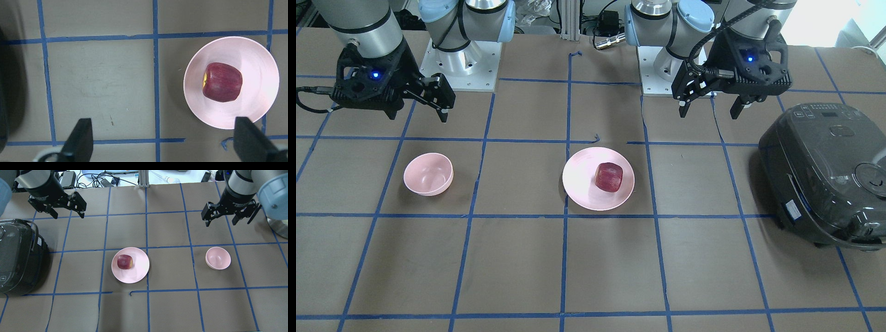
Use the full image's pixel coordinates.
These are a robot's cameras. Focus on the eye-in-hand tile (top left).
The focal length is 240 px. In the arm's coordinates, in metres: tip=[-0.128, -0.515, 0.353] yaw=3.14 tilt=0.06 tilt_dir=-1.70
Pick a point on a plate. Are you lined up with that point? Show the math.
Plate: pixel (255, 54)
Where the gripper would land: (153, 60)
Error right in the picture ≈ 0.212 m
Error up in the picture ≈ 0.010 m
Picture right, in the arm's axes = (cos(yaw), sin(yaw)) = (cos(3.14), sin(3.14)) = (-1.000, 0.002)
Picture up, in the arm's axes = (-sin(yaw), cos(yaw)) = (-0.002, -1.000)
Move = error right · picture right + error up · picture up = 0.212 · (-1.000, 0.002) + 0.010 · (-0.002, -1.000) = (-0.212, -0.010) m
New position = tip + move = (-0.128, -0.515) + (-0.212, -0.010) = (-0.340, -0.525) m
Distance to move = √((-0.212)² + (-0.010)²) = 0.212 m
Lined up (within 0.02 m)? 0.212 ≥ 0.02, so no
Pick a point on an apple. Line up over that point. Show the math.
Apple: pixel (222, 81)
Where the gripper would land: (153, 60)
Error right in the picture ≈ 0.127 m
Error up in the picture ≈ -0.033 m
Picture right, in the arm's axes = (cos(yaw), sin(yaw)) = (cos(3.14), sin(3.14)) = (-1.000, 0.002)
Picture up, in the arm's axes = (-sin(yaw), cos(yaw)) = (-0.002, -1.000)
Move = error right · picture right + error up · picture up = 0.127 · (-1.000, 0.002) + (-0.033) · (-0.002, -1.000) = (-0.127, 0.033) m
New position = tip + move = (-0.128, -0.515) + (-0.127, 0.033) = (-0.255, -0.482) m
Distance to move = √((-0.127)² + 0.033²) = 0.131 m
Lined up to begin with (within 0.02 m)? 0.131 ≥ 0.02, so no
